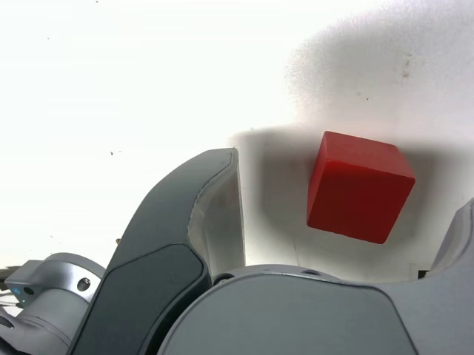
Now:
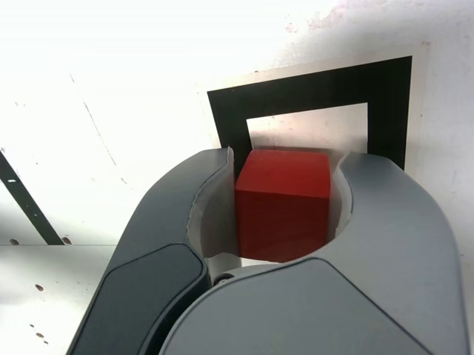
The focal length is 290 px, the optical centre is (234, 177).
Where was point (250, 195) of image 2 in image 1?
moved
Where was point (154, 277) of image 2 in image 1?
on the gripper
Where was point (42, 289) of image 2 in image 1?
out of view
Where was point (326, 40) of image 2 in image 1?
out of view
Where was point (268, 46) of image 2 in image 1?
out of view
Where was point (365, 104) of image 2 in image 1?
out of view
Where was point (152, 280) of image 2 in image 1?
on the gripper
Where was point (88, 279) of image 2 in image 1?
out of view
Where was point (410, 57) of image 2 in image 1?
out of view
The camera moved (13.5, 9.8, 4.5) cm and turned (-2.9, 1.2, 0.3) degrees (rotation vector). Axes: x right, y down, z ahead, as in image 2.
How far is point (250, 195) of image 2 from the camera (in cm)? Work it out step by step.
In image 1: it moved, so can't triangulate
Depth ≈ 12.2 cm
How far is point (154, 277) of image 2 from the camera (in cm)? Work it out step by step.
In image 1: it moves with the camera, so can't triangulate
Depth ≈ 6.8 cm
